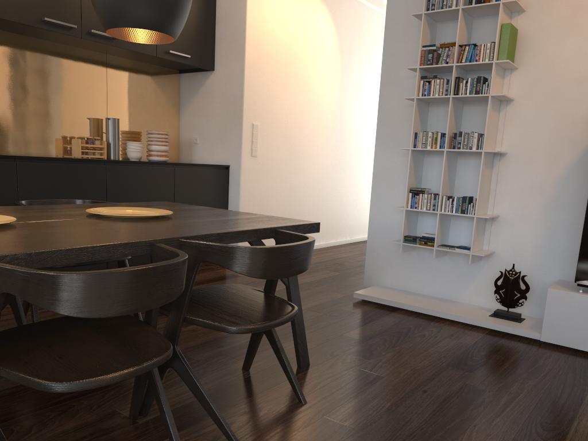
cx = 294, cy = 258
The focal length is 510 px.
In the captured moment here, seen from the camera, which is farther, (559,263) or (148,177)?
(148,177)

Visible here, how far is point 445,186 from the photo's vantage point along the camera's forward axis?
3.31 metres

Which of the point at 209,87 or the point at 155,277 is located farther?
the point at 209,87

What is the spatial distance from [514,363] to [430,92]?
1.75m

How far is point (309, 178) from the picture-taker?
5464mm

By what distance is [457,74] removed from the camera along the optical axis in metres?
3.18

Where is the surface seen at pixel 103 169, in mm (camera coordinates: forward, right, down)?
(3675, -1378, -644)

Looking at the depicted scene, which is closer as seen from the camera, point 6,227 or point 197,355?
point 6,227

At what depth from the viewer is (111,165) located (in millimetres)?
3737

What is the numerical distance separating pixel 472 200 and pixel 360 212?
3.19 m

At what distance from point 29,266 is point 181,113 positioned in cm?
399

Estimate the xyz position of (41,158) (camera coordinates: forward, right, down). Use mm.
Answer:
(3307, -1643, -654)

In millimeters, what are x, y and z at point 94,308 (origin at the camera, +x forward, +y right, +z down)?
(1161, -456, 113)

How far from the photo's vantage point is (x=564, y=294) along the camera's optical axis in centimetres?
279

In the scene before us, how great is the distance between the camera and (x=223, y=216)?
2.32 metres

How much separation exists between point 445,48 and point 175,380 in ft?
8.33

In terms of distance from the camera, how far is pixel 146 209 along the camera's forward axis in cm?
232

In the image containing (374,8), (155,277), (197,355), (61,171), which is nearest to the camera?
(155,277)

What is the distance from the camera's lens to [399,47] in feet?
11.7

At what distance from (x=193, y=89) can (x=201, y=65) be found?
0.36 metres

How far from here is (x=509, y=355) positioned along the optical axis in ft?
8.81

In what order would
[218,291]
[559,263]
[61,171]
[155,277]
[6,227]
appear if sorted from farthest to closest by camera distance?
1. [61,171]
2. [559,263]
3. [218,291]
4. [6,227]
5. [155,277]

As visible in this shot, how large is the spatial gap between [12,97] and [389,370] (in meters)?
3.36
